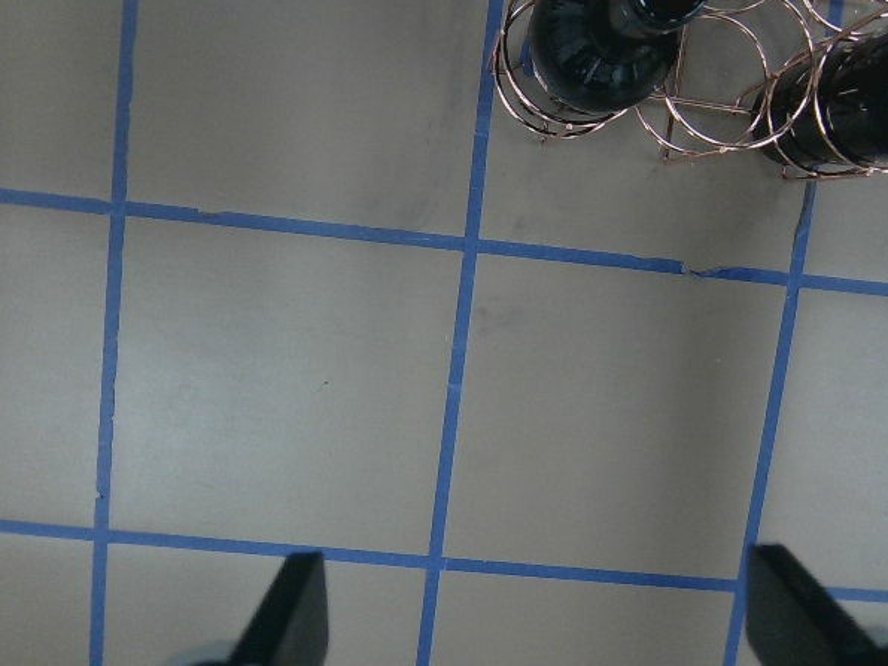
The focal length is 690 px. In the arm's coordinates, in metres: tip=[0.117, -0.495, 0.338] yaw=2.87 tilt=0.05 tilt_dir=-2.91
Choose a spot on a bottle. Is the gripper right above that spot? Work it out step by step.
Bottle: at (607, 18)
Where the gripper would land: (479, 356)
Error right in the image ≈ 0.044 m
Error up in the image ≈ 0.164 m
Image right, in the arm's axes = (cos(yaw), sin(yaw)) = (cos(2.87), sin(2.87)) = (-0.963, 0.268)
Image up, in the arm's axes = (-sin(yaw), cos(yaw)) = (-0.268, -0.963)
Move = error right × image right + error up × image up = 0.044 × (-0.963, 0.268) + 0.164 × (-0.268, -0.963) = (-0.086, -0.146) m
Target = tip + move = (0.117, -0.495) + (-0.086, -0.146) = (0.031, -0.641) m
Length of the move = √((-0.086)² + (-0.146)²) = 0.169 m
Lined up (within 0.02 m)? 0.169 ≥ 0.02, so no
